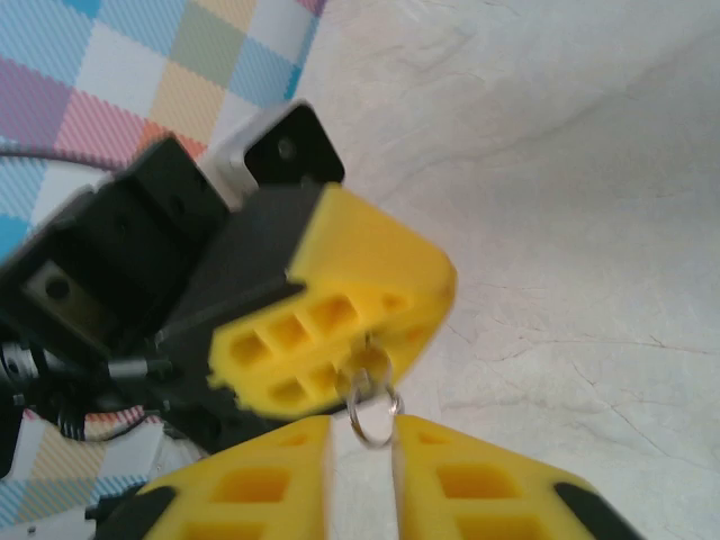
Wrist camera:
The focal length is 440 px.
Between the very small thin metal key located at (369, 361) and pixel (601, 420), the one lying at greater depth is pixel (601, 420).
